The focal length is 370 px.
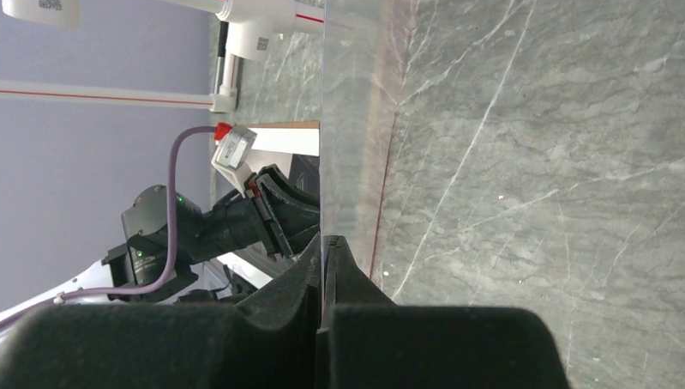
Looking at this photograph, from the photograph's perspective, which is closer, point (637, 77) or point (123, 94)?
point (637, 77)

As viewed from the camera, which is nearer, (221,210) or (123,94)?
(221,210)

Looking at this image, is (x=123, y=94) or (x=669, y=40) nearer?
(x=669, y=40)

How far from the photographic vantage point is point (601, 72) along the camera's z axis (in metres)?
0.257

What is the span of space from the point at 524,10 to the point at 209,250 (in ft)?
1.284

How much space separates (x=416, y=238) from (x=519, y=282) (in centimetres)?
11.5

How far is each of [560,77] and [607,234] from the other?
120 millimetres

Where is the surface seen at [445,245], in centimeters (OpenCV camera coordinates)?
(10.3, 5.1, 37.1)

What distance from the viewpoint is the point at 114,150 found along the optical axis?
77.4 centimetres

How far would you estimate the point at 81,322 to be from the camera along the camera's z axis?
0.106 feet

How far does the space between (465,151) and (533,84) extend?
7.9cm

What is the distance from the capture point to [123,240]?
0.816 metres

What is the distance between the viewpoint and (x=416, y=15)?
378mm

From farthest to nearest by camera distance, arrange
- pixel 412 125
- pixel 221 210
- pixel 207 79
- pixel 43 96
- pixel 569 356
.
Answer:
pixel 207 79, pixel 43 96, pixel 221 210, pixel 412 125, pixel 569 356

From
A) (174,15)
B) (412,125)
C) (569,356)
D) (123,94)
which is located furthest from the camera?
(174,15)

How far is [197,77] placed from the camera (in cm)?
84.8

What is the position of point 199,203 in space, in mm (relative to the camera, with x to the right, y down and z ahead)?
(-349, 21, 906)

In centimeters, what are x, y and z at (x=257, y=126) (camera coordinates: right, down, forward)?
(-15.2, -12.1, 66.6)

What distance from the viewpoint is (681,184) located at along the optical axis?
229mm

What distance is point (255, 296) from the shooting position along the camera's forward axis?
0.085 m

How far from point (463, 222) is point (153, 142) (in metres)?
0.720

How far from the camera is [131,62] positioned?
0.763 meters

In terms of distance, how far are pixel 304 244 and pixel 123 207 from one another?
0.569m
